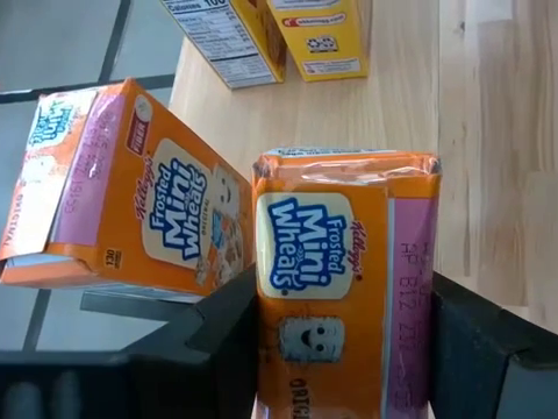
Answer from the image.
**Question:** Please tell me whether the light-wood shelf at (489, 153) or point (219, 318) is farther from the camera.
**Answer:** The light-wood shelf at (489, 153).

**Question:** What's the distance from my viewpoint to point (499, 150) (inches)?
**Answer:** 13.3in.

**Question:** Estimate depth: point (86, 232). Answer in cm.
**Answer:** 12.0cm.

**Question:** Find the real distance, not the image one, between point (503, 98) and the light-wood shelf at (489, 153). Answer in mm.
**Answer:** 59mm.

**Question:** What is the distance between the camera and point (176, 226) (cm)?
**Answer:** 16.0cm.

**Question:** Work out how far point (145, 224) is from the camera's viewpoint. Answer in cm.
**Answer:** 14.3cm.

